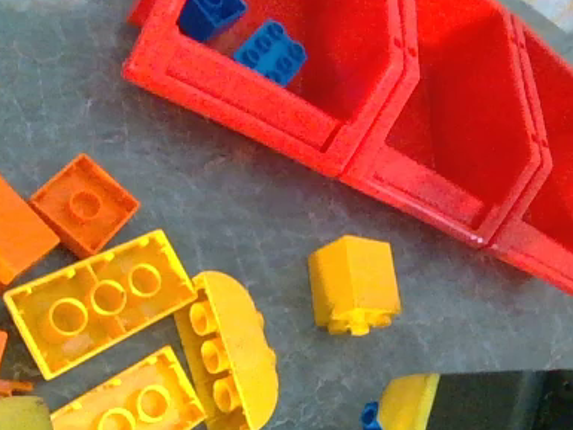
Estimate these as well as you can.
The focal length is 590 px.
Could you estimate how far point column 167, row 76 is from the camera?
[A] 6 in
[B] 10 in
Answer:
B
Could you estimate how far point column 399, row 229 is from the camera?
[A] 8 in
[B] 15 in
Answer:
B
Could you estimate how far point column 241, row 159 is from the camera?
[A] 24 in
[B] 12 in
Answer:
B
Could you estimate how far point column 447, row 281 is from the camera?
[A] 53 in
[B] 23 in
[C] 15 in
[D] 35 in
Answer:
C
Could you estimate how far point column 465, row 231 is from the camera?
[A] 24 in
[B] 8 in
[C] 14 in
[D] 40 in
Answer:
C
